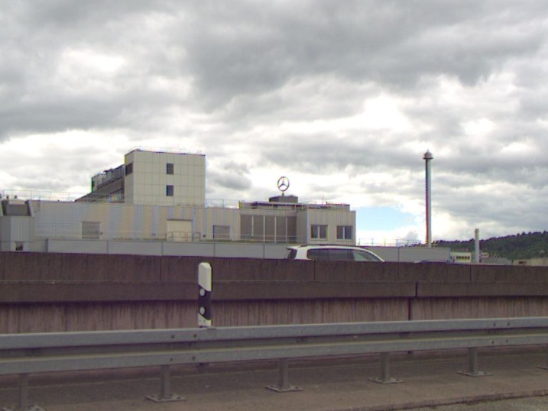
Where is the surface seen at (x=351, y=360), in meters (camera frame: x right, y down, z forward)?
(0.92, 1.81, 9.22)

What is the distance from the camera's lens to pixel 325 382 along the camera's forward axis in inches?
306

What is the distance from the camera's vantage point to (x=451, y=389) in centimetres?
770

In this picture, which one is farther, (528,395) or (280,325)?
(528,395)

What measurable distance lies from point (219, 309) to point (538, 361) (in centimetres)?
417

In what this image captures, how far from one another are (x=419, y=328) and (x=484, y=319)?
848mm

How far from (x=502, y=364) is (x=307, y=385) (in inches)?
119

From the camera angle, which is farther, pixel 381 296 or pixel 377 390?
pixel 381 296

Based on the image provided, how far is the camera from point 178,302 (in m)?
7.97

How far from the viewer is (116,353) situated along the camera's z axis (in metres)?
6.13

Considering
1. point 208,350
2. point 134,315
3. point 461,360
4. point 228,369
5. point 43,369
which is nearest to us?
point 43,369

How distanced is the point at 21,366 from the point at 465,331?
493 centimetres

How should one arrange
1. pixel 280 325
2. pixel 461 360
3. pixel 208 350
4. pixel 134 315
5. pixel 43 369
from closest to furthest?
pixel 43 369
pixel 208 350
pixel 280 325
pixel 134 315
pixel 461 360

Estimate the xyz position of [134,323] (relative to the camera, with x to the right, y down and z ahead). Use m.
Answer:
(-1.45, 1.17, 7.61)

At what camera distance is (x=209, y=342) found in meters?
6.64

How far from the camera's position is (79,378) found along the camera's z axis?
722 cm

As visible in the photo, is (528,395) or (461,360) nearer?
(528,395)

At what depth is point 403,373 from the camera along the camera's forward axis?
8498 millimetres

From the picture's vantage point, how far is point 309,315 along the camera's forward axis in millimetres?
8901

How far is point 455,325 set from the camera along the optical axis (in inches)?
330

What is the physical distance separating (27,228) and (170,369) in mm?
68300

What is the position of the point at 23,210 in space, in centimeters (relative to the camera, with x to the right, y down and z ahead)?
(-2454, 44, 7153)

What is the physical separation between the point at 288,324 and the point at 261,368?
630 mm
